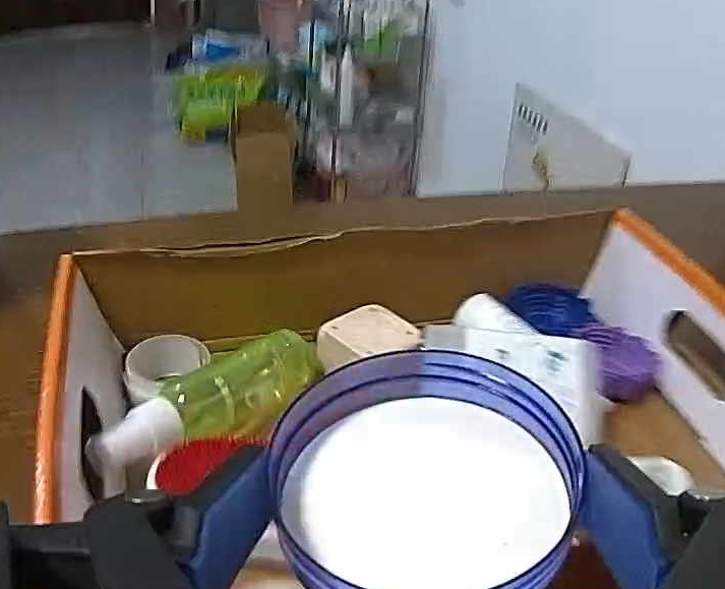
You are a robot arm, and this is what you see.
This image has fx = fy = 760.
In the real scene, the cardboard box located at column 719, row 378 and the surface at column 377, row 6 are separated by 1.686 meters, point to point.
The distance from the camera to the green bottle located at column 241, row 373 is 0.342 meters.
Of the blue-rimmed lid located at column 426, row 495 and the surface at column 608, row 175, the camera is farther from the surface at column 608, row 175.
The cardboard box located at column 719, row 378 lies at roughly 0.353 meters from the camera.
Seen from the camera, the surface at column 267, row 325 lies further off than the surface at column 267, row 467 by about 0.267 meters.
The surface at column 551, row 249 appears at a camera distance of 0.436 meters.
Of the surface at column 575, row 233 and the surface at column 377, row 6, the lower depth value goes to the surface at column 575, row 233.
